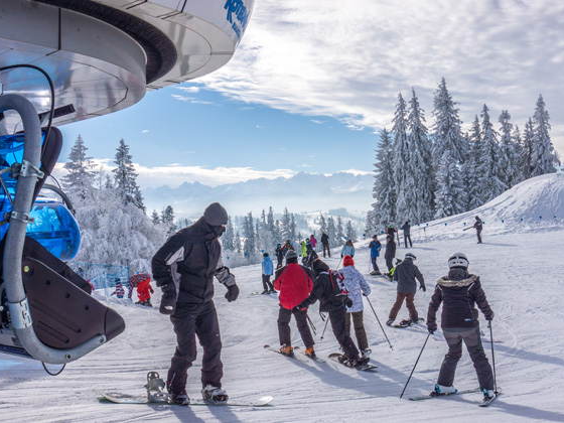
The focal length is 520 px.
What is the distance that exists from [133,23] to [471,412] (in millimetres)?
5324

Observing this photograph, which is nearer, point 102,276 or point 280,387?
point 280,387

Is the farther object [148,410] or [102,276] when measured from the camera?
[102,276]

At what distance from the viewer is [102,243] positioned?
3451 centimetres

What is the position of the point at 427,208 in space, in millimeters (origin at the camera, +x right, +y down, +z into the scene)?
(13503, -231, 47882)

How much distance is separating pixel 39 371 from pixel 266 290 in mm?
11100

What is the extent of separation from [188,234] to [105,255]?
31.1 m

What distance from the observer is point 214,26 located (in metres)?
4.85

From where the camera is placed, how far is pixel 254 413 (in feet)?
18.0

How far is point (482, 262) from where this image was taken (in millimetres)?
21328

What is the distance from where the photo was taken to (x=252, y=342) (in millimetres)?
10132

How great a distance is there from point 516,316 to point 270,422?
8.78 metres

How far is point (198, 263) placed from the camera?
5538 mm

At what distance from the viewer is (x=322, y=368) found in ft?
26.1

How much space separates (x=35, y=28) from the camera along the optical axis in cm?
428

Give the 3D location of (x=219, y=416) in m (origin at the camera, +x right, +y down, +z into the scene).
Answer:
(-0.63, 2.07, 5.29)

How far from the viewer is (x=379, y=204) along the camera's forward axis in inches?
2020

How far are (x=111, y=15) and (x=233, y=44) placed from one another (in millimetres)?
1262

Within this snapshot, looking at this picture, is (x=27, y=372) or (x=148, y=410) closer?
(x=148, y=410)

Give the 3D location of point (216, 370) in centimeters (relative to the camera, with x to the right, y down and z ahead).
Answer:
(-73, 175, 578)

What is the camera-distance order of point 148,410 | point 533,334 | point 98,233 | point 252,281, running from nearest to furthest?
point 148,410, point 533,334, point 252,281, point 98,233

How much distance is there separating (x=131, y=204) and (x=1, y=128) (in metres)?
34.9

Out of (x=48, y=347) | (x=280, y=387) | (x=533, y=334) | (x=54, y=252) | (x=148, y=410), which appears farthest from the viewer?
(x=533, y=334)
